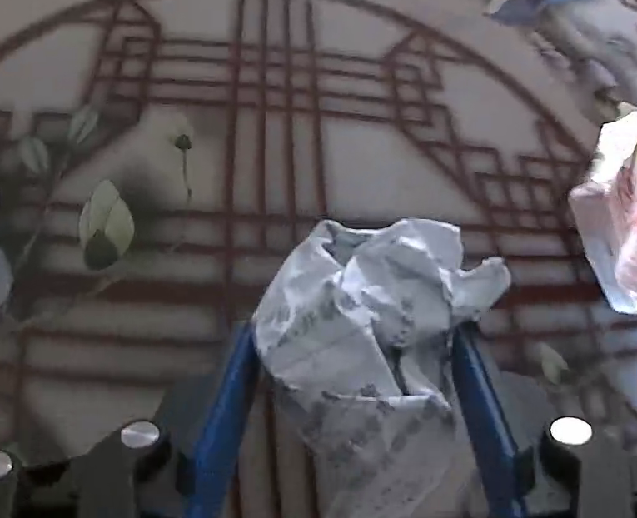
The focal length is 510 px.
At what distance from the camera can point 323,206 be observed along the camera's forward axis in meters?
0.235

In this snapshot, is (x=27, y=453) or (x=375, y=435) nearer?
(x=375, y=435)

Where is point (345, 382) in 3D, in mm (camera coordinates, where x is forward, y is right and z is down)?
(99, 5, 24)

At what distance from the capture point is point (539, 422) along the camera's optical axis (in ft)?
0.262

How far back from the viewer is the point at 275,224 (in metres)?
0.226

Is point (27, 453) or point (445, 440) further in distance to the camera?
point (27, 453)

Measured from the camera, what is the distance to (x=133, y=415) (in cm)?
17.9

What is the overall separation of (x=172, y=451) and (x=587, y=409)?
211 millimetres

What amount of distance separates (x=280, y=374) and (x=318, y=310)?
0.050ft

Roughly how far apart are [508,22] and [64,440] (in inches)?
15.19

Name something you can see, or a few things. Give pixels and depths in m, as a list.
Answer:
- crumpled paper (370, 316): 0.102 m
- worktop (196, 33): 0.266 m

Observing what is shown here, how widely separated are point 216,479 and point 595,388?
21.1 centimetres

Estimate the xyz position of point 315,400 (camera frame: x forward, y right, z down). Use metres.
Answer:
(0.100, -0.001, 0.028)

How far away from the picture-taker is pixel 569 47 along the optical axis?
1.141ft

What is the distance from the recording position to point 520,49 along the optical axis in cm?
32.8

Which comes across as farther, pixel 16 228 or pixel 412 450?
pixel 16 228

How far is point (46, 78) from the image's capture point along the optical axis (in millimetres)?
232

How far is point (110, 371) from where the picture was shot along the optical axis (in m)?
0.184
